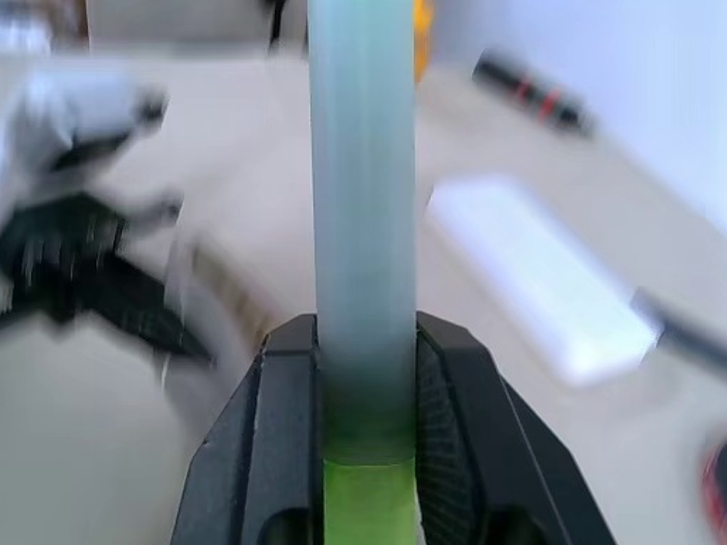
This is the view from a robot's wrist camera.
Tell me the distance between the spot at pixel x=36, y=121 and the lime marker seen at x=362, y=244. (Unit: cm) Answer: 20.2 cm
how far away is the lime marker seen at x=362, y=244 from the camera in this shot
(Unit: cm) Answer: 8.1 cm
How much distance separates the camera from the spot at pixel x=95, y=238 in cm? Answer: 23.9 cm
Measure the straight-line distance from the spot at pixel x=403, y=367 to the spot at pixel x=376, y=436. (Unit: cm) Answer: 1.1 cm
Determine the distance from the spot at pixel x=353, y=170 to the spot at pixel x=394, y=524. (Unit: cm) Answer: 5.6 cm
depth of the spot at pixel x=36, y=121
(Unit: cm) Answer: 22.1 cm
